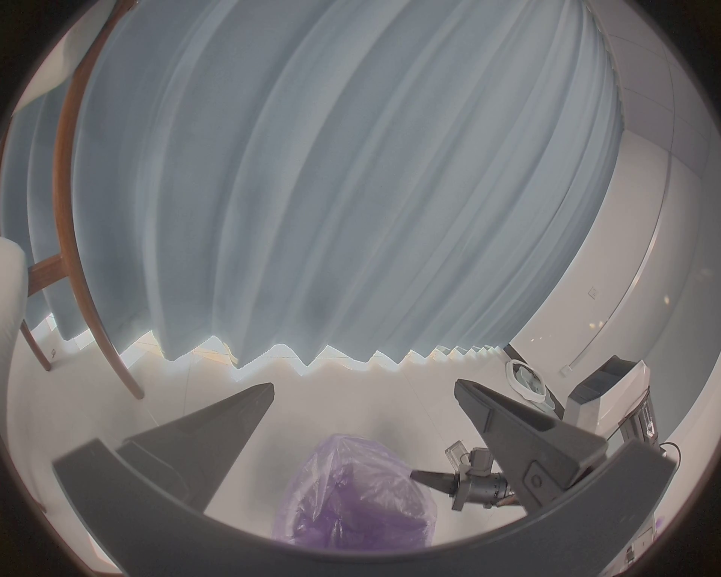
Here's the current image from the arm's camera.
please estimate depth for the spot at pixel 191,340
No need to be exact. Approximately 16 in.
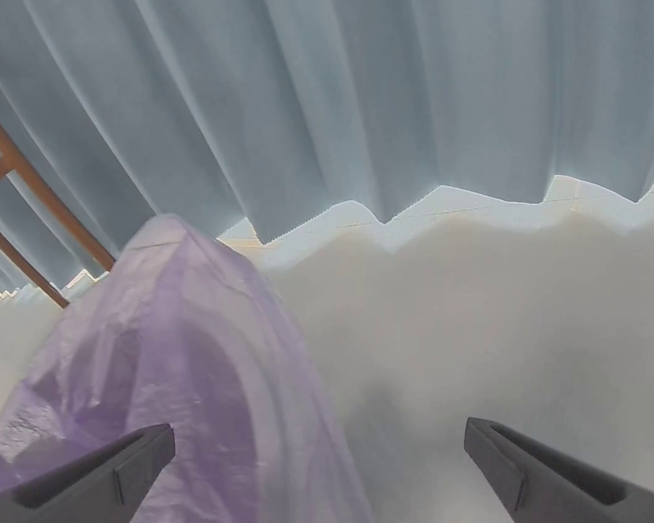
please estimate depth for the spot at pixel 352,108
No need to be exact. Approximately 15 in.
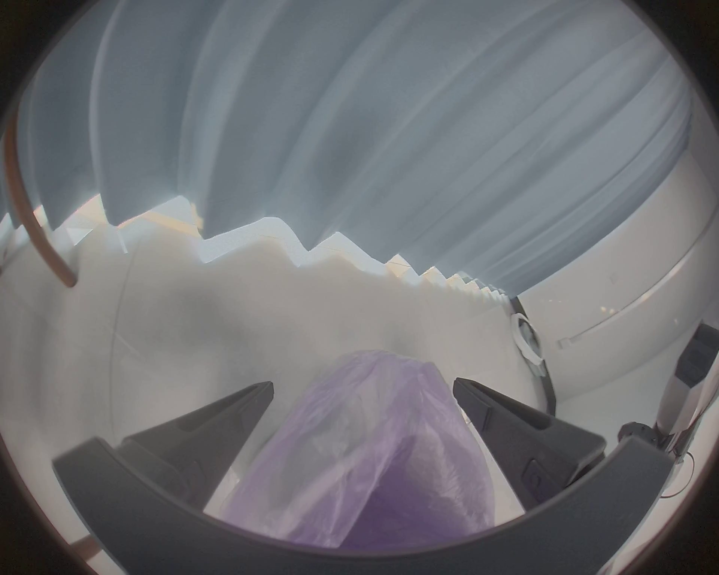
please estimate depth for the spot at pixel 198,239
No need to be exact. Approximately 12 in.
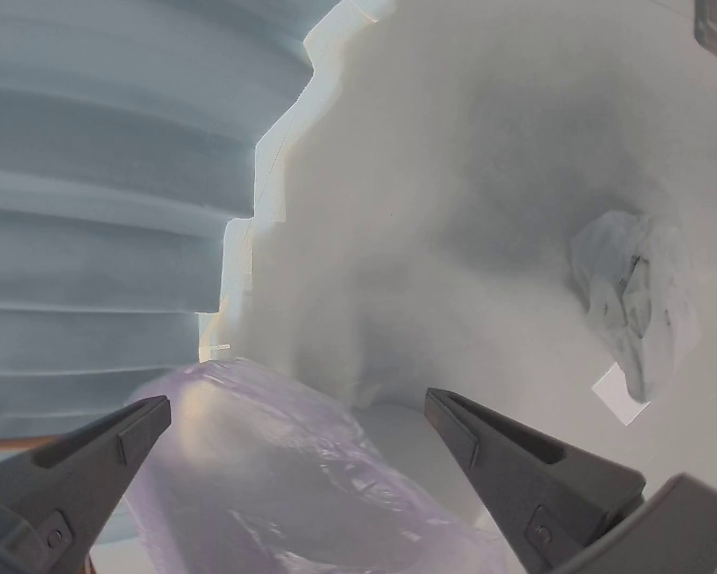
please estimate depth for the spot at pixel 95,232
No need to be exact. Approximately 12 in.
